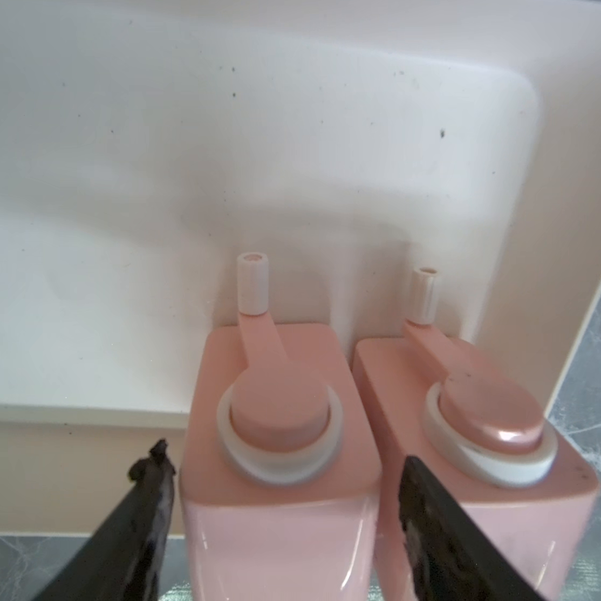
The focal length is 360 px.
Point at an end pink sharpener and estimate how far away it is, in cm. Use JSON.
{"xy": [281, 462], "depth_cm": 8.9}
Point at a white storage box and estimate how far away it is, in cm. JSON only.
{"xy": [59, 127], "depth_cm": 12.9}
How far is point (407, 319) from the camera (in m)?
0.15
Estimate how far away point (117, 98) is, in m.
0.13
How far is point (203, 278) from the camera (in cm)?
15.0
